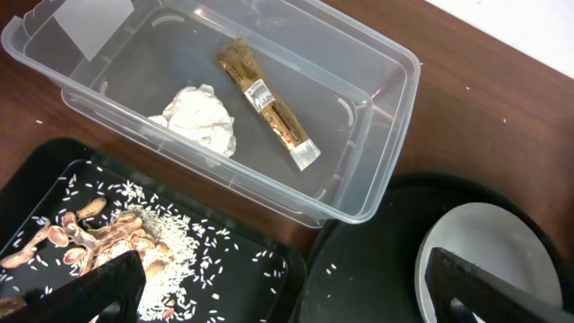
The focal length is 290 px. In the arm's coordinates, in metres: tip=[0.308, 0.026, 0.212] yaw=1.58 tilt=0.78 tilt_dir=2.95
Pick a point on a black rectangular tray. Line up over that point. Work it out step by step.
Black rectangular tray: at (32, 193)
Where the gripper would land: (244, 257)
Offset right in the picture ≈ -0.203 m
Offset up in the picture ≈ 0.055 m
Picture right, in the arm's axes = (cos(yaw), sin(yaw)) = (cos(1.58), sin(1.58)) = (-0.009, 1.000)
Picture up, in the arm's axes = (-sin(yaw), cos(yaw)) = (-1.000, -0.009)
Move = offset right × picture right + offset up × picture up = -0.203 × (-0.009, 1.000) + 0.055 × (-1.000, -0.009) = (-0.053, -0.203) m
New position = tip + move = (0.308, 0.026) + (-0.053, -0.203) = (0.255, -0.177) m
Length of the move = √((-0.053)² + (-0.203)²) = 0.210 m
Lined up to begin with (within 0.02 m)? 0.210 ≥ 0.02, so no
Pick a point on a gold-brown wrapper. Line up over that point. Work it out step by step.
Gold-brown wrapper: at (236, 58)
Where the gripper would land: (244, 257)
Offset right in the picture ≈ -0.023 m
Offset up in the picture ≈ 0.218 m
Picture right, in the arm's axes = (cos(yaw), sin(yaw)) = (cos(1.58), sin(1.58)) = (-0.009, 1.000)
Picture up, in the arm's axes = (-sin(yaw), cos(yaw)) = (-1.000, -0.009)
Move = offset right × picture right + offset up × picture up = -0.023 × (-0.009, 1.000) + 0.218 × (-1.000, -0.009) = (-0.218, -0.025) m
New position = tip + move = (0.308, 0.026) + (-0.218, -0.025) = (0.090, 0.001) m
Length of the move = √((-0.218)² + (-0.025)²) = 0.219 m
Lined up to begin with (within 0.02 m)? 0.219 ≥ 0.02, so no
